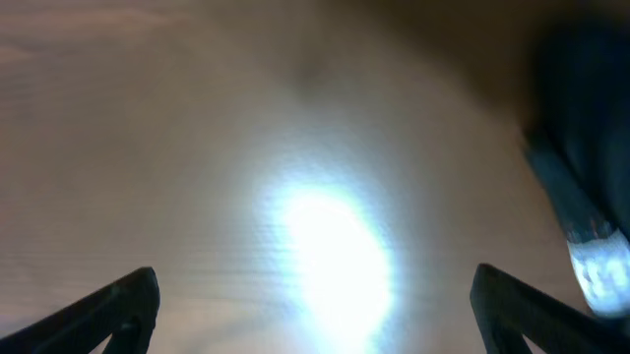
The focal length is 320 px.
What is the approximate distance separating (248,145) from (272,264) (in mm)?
76

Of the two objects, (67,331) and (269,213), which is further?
(269,213)

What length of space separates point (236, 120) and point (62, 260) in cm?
18.0

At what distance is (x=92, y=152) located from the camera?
0.195m

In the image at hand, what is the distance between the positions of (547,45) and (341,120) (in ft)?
0.304

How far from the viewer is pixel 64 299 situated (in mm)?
246

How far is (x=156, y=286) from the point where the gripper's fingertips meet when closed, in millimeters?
47

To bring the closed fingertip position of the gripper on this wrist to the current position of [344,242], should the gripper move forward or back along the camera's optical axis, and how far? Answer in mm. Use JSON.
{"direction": "forward", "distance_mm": 89}

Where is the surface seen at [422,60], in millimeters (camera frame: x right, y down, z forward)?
(50, -52, 145)

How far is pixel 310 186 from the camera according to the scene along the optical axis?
0.176 m

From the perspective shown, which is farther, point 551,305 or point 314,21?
point 314,21

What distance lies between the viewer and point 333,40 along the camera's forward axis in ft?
0.488

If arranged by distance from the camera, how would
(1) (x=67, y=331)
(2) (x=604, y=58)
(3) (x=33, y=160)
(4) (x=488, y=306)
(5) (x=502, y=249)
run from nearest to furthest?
1. (1) (x=67, y=331)
2. (4) (x=488, y=306)
3. (2) (x=604, y=58)
4. (5) (x=502, y=249)
5. (3) (x=33, y=160)

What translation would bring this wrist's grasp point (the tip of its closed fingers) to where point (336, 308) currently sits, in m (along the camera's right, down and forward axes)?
(0.015, 0.048, 0.105)

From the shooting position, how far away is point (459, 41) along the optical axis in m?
0.139

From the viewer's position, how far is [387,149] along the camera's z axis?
16.1 cm

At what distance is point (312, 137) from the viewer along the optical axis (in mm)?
166

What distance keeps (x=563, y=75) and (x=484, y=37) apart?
36 millimetres

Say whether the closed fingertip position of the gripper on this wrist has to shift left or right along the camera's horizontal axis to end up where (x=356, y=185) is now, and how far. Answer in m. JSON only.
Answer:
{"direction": "right", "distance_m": 0.024}

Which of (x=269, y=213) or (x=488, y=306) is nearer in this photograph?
(x=488, y=306)

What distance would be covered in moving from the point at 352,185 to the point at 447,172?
48 millimetres

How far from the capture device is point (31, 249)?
0.234 meters

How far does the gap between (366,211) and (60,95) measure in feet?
0.624

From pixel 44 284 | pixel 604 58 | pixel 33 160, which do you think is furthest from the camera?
pixel 44 284

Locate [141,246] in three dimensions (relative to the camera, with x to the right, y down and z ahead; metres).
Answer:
(-0.115, 0.047, 0.213)

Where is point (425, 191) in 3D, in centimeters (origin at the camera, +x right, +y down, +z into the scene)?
(5.9, 0.8, 16.4)

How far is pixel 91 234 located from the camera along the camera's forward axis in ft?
0.716
